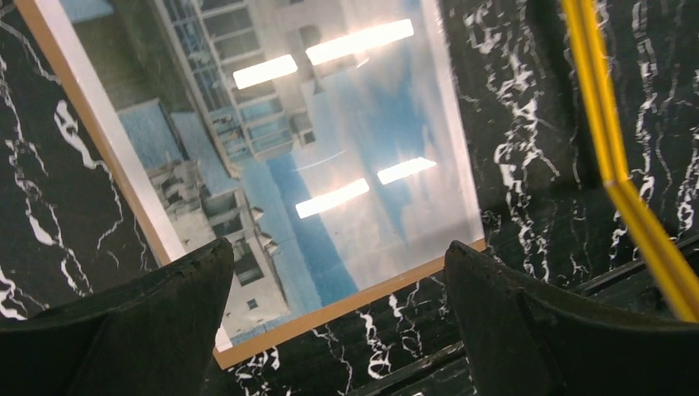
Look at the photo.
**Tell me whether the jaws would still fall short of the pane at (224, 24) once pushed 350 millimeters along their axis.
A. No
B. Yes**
A. No

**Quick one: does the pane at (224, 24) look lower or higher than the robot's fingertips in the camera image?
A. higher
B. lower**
A. higher

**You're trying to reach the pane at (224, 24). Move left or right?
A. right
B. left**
B. left

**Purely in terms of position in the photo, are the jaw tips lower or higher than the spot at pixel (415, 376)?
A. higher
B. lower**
A. higher

